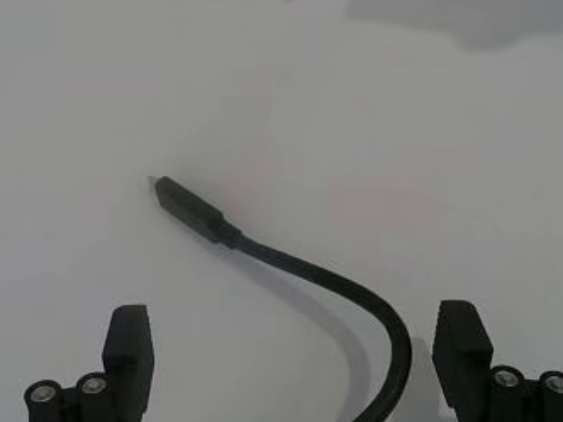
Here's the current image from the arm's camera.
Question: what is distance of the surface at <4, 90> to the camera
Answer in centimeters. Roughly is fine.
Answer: about 31 cm

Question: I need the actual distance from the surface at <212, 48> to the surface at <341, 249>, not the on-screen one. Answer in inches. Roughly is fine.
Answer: about 4 in

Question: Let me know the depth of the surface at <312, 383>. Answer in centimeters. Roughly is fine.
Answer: about 21 cm

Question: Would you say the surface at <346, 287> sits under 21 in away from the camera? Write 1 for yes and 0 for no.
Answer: 1

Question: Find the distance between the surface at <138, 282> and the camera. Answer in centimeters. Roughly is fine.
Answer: about 25 cm

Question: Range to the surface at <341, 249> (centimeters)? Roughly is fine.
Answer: about 22 cm

